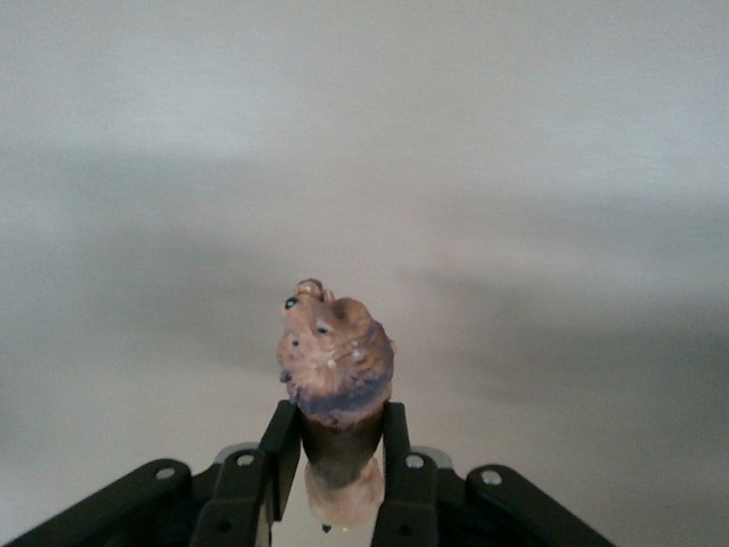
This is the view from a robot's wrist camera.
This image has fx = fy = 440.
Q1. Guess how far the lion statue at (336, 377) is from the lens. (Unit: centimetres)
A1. 11.8 cm.

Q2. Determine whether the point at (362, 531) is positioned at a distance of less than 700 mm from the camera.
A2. Yes

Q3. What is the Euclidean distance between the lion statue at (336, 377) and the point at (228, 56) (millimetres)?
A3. Somewhere around 228 mm.

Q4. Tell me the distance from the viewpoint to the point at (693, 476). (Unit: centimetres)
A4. Depth: 30.6 cm.

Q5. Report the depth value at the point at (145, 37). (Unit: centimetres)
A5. Its depth is about 26.4 cm.

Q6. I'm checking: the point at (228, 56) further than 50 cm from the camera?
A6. No

